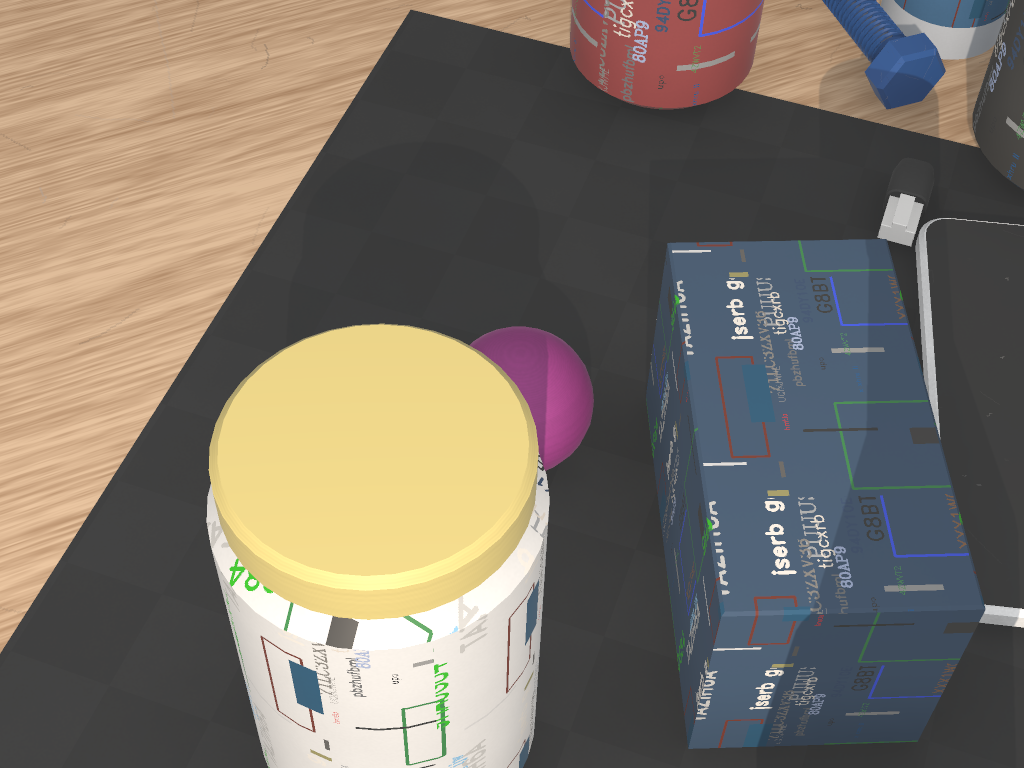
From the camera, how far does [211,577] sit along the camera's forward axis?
434mm

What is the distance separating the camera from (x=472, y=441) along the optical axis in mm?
308

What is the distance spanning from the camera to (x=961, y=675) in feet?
1.374

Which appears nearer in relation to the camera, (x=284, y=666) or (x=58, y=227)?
(x=284, y=666)

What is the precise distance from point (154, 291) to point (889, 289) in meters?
0.238

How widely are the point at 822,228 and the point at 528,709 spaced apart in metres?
0.228

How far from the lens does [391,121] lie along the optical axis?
554 millimetres

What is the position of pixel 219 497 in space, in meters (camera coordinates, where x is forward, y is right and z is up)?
(0.300, -0.058, -0.022)

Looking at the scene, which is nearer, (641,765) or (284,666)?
(284,666)

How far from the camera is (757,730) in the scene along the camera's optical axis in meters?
0.396

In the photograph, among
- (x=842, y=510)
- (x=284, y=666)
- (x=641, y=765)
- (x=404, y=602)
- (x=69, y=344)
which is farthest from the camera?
(x=69, y=344)

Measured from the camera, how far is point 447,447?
1.008 ft

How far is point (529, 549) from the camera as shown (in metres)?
0.314

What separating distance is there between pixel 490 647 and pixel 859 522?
0.101 m

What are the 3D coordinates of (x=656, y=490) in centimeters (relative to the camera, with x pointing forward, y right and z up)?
(45.5, 4.3, -3.2)

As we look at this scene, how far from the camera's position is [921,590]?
35.3 centimetres
